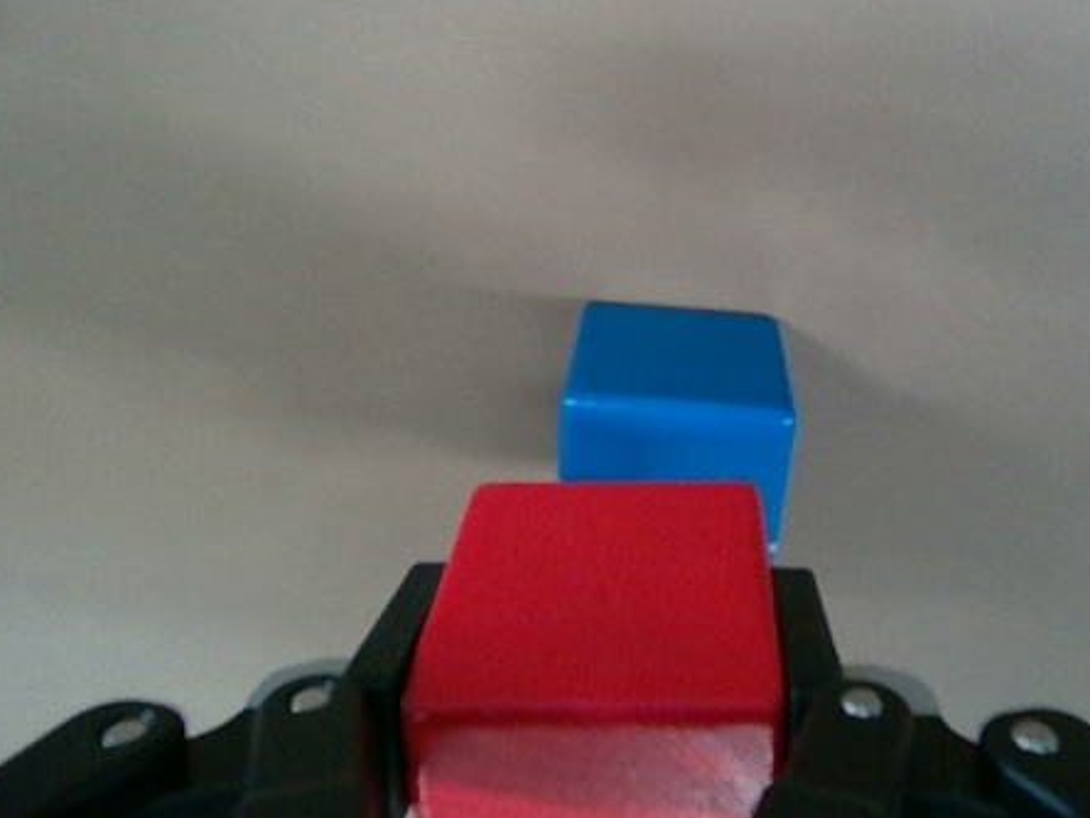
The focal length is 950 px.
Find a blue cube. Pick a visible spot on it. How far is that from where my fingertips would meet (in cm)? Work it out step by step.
Where the fingertips would meet: pixel (618, 620), depth ≈ 16.4 cm
Blue cube: pixel (681, 401), depth ≈ 20.3 cm
Ahead = object depth − fingertip depth = 20.3 − 16.4 = 3.9 cm
Right of the fingertips ≈ 1.1 cm
Down from the fingertips ≈ -3.3 cm
Distance = √(ahead² + right² + down²) = √(3.9² + 1.1² + (-3.3)²) = 5.2 cm
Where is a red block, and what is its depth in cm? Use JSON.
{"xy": [600, 627], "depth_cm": 13.1}
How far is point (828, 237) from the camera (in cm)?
23.4
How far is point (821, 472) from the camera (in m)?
0.26
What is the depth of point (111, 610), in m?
0.28
